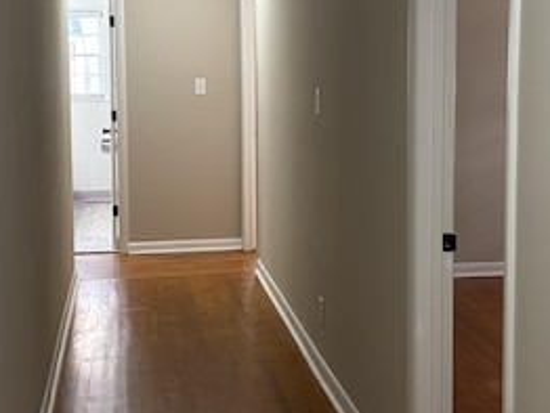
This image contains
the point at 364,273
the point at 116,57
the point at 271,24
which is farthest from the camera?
the point at 116,57

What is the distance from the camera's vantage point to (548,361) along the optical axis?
6.60 feet

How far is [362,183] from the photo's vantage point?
11.7ft

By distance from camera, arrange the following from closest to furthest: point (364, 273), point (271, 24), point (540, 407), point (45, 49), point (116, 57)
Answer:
point (540, 407) → point (364, 273) → point (45, 49) → point (271, 24) → point (116, 57)

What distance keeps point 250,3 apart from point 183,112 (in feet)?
3.27

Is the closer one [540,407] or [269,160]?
[540,407]

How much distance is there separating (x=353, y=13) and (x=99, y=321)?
8.95ft

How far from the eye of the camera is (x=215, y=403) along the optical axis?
4127 millimetres

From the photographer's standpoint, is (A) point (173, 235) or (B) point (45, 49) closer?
(B) point (45, 49)

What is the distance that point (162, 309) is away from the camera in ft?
18.7

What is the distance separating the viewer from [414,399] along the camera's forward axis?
2.94 m

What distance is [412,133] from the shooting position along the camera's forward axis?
2.83 meters

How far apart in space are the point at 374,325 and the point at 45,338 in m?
1.44

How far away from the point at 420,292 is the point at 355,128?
93cm

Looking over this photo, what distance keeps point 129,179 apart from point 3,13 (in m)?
4.41

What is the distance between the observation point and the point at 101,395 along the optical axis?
168 inches

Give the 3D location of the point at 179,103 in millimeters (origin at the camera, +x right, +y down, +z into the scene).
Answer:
(-741, -805, 7200)

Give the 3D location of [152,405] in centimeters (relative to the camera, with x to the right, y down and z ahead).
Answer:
(-53, 87, 411)

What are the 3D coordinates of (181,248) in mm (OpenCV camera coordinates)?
(-734, 327, 7370)

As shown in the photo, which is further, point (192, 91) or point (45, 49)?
point (192, 91)

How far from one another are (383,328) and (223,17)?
4.36 metres

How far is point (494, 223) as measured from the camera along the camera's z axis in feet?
21.3

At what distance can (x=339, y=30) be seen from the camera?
3.82 meters
